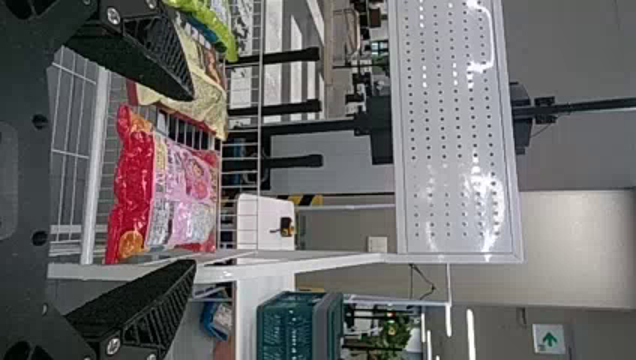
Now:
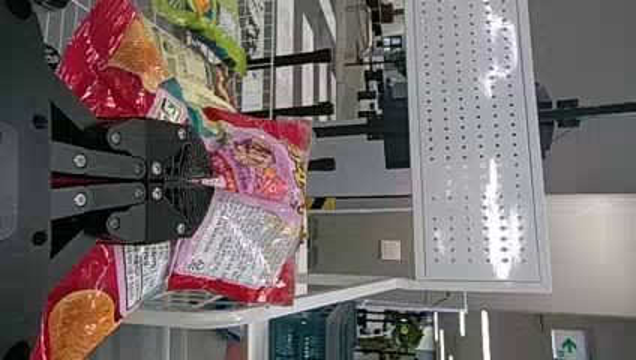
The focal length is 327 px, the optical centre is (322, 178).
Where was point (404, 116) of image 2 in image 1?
[388, 109]
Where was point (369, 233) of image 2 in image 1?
[357, 229]
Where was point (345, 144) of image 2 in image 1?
[333, 140]
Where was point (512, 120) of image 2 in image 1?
[488, 112]
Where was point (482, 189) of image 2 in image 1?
[460, 179]
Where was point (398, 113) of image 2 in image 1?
[383, 108]
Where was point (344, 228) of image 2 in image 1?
[332, 225]
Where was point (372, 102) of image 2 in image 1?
[360, 105]
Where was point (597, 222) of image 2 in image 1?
[574, 218]
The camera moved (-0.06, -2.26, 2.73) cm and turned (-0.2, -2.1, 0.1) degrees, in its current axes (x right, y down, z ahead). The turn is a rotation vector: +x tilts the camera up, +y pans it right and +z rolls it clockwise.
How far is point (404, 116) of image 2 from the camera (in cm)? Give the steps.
Same point in image 1: (388, 109)
Lens distortion: small
With the camera's turn undone = (388, 109) rotated by (0.2, 2.1, -0.1) degrees = (401, 107)
Disparity in y = 107 - 116 = -9 px, too small to triangulate
Depth by eye ≈ 143.5 cm
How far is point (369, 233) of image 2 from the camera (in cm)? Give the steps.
Same point in image 1: (357, 229)
Lens distortion: small
With the camera's turn undone = (357, 229) rotated by (0.2, 2.1, -0.1) degrees = (369, 228)
Disparity in y = 228 - 233 = -5 px, too small to triangulate
Depth by eye ≈ 211.0 cm
